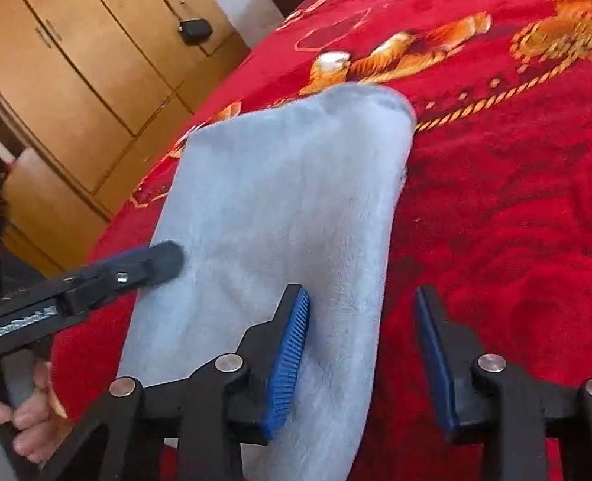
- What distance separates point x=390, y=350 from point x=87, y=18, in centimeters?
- 217.3 cm
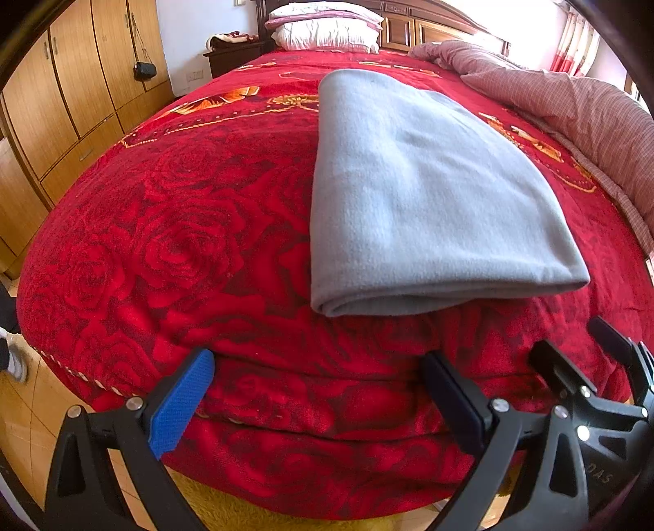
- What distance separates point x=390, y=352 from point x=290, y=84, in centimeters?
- 41.7 cm
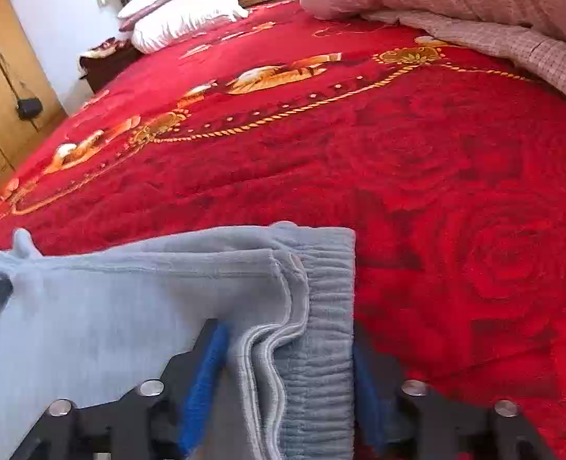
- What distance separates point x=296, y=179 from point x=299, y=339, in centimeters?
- 10.6 cm
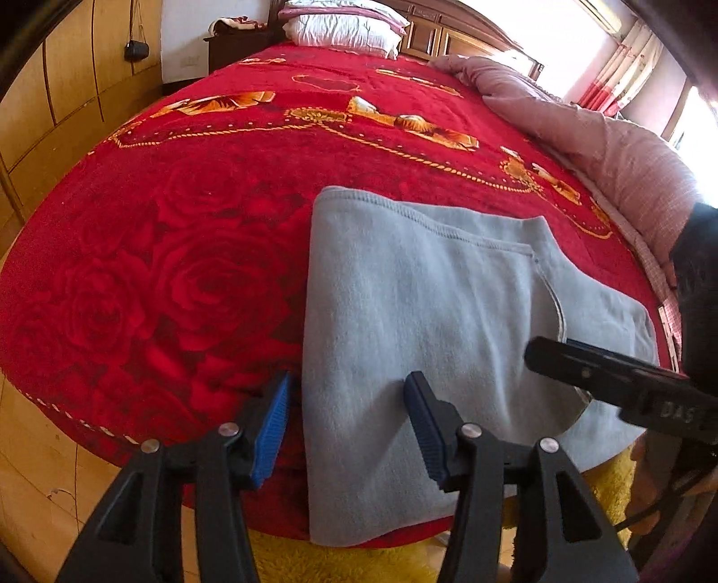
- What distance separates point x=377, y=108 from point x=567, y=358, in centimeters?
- 40.9 cm
